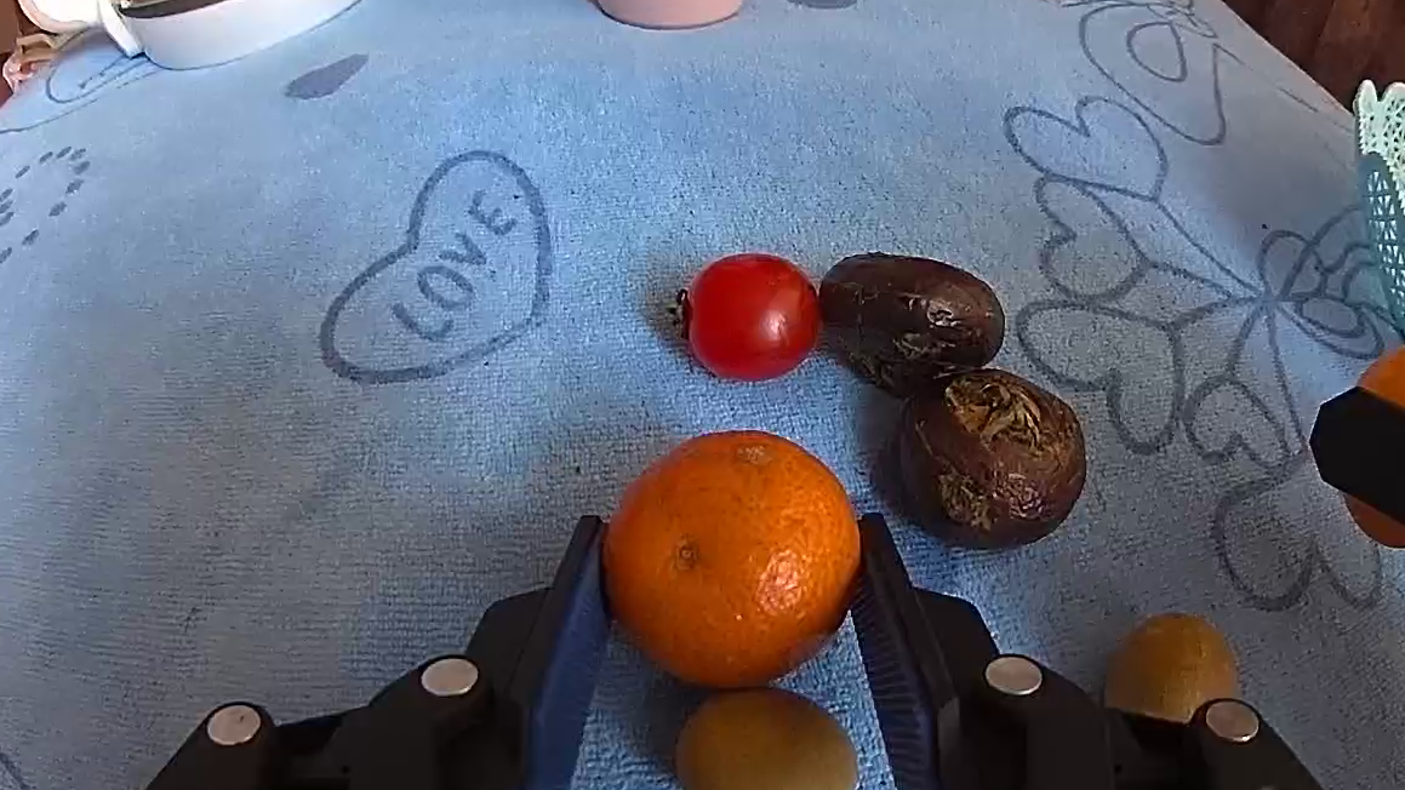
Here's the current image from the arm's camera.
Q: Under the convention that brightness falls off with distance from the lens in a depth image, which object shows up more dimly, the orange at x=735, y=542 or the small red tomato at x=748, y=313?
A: The small red tomato
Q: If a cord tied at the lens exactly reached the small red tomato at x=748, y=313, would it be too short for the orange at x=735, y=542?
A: No
